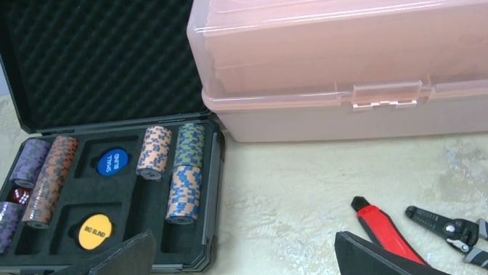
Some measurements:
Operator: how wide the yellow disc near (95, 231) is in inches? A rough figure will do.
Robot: 2 in
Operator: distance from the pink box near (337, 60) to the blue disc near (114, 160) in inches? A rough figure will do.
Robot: 14 in
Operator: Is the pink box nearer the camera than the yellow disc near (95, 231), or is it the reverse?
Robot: The pink box
